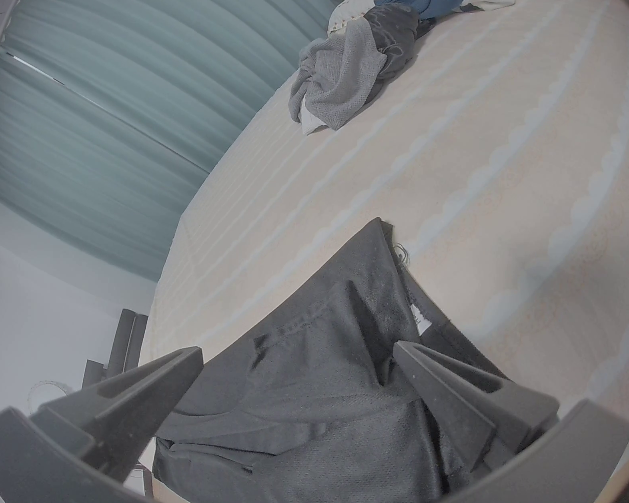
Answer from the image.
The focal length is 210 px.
If I'm looking through this camera, how far away is the spot at pixel (269, 200)? Use millimetres.
approx. 357 mm

Which one's further back, the spot at pixel (277, 370) or the spot at pixel (258, 319)?
the spot at pixel (258, 319)

Can you tell me whether the spot at pixel (386, 107) or the spot at pixel (248, 201) is closer to the camera?
the spot at pixel (386, 107)

Give the depth of the spot at pixel (414, 167) relative to the camera. Use millimetres.
approx. 182 mm

